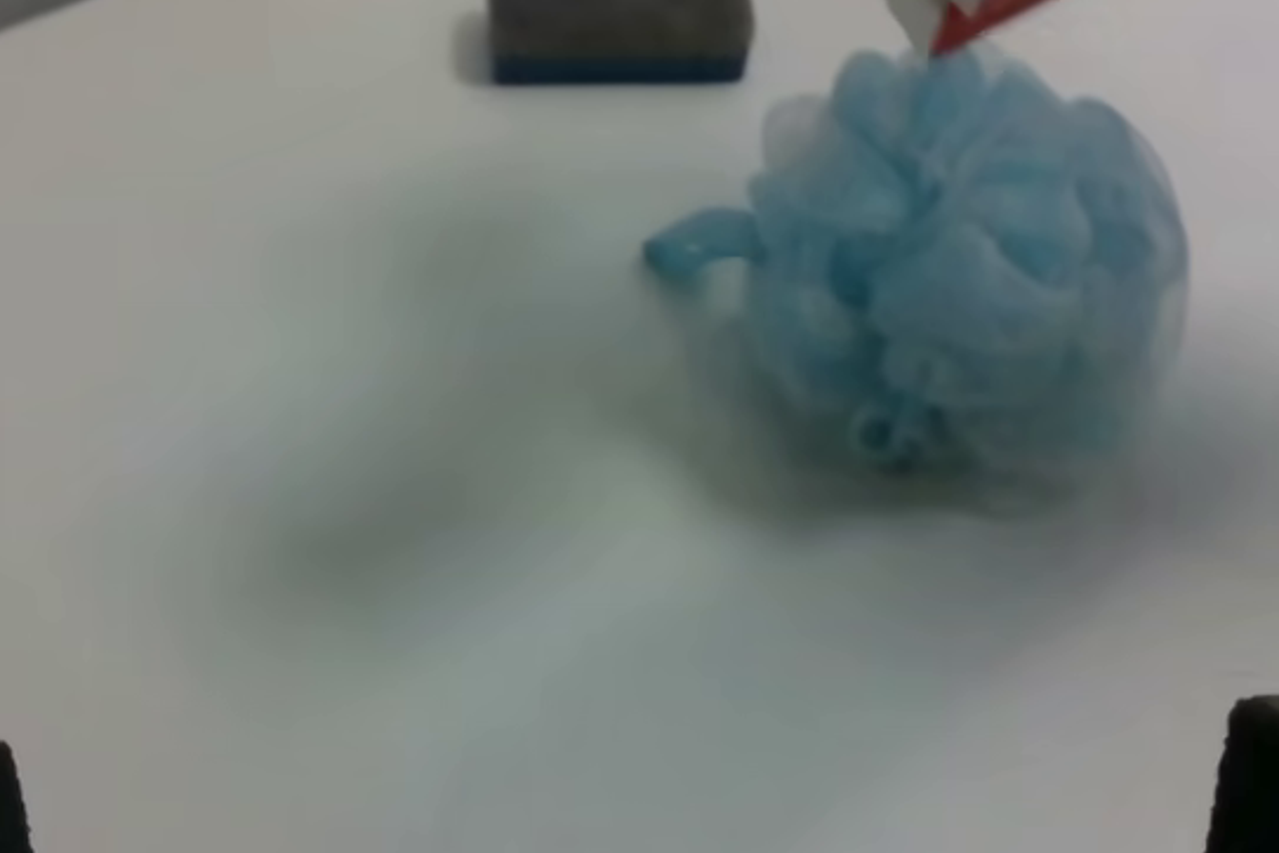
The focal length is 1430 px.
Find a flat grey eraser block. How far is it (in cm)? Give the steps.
Pixel: (615, 22)
Edges: (486, 23), (752, 23)
Apparent size = 752 - 486 = 266 px
Physical size ≈ 11.2 cm
Distance from the camera = focal length · physical size / apparent size = 1430 · 11.2 / 266 = 60.2 cm
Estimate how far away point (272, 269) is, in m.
0.542
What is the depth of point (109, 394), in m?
0.503
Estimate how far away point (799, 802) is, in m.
0.412
